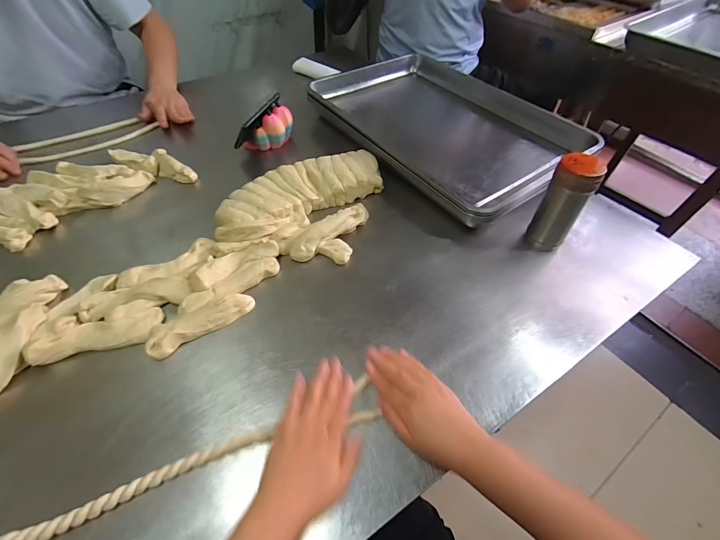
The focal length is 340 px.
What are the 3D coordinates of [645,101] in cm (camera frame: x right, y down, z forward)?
(73.1, -43.1, 87.3)

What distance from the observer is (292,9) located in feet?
4.603

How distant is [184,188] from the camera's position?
0.718 metres

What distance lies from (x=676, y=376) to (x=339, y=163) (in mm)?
1345

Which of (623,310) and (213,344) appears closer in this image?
(213,344)

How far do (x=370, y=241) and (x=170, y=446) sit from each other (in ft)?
1.328

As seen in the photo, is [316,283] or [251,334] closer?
[251,334]

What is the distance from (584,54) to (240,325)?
5.089 ft

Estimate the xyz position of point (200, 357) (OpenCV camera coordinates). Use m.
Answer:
(-0.210, 0.115, 0.449)

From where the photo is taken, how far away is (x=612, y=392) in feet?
3.647

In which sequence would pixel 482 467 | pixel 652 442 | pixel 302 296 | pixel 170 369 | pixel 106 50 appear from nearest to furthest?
1. pixel 482 467
2. pixel 170 369
3. pixel 302 296
4. pixel 106 50
5. pixel 652 442

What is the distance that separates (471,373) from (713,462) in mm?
1106

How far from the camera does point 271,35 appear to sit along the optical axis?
4.912 ft

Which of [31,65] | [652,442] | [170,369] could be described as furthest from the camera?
[652,442]

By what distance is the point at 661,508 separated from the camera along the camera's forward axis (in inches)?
41.57

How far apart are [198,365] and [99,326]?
0.151m

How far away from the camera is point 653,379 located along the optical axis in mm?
1204

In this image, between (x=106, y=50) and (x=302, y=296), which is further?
(x=106, y=50)

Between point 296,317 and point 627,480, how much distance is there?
1.286 metres

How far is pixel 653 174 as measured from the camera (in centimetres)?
186.5

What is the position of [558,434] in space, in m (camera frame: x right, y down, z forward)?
(0.690, 0.572, 1.185)

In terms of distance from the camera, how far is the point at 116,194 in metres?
0.628

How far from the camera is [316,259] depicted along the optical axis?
1.879ft
